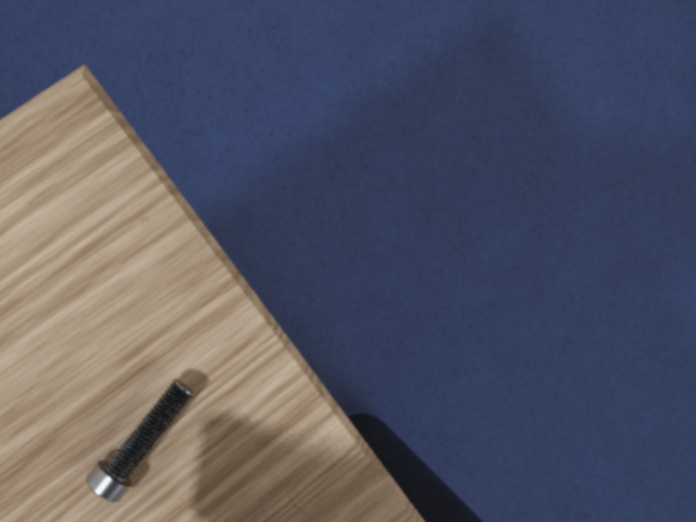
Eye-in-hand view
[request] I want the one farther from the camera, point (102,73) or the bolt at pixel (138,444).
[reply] point (102,73)
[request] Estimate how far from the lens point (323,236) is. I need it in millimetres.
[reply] around 921 millimetres
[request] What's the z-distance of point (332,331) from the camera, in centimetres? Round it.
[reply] around 93 centimetres
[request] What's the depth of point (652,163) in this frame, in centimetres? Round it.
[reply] around 102 centimetres
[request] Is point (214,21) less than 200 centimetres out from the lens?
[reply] yes
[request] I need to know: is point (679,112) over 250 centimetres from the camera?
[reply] no
